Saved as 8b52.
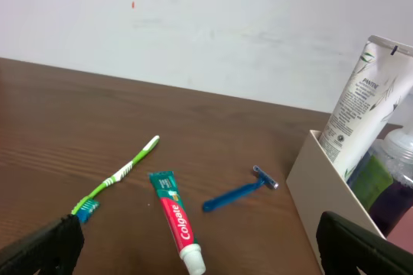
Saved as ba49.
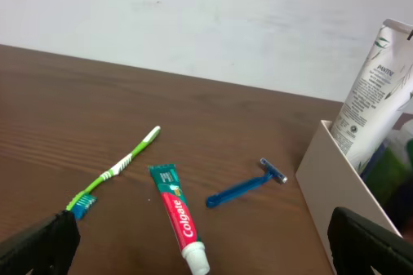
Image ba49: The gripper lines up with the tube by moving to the right.
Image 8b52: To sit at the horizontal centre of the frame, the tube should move left.
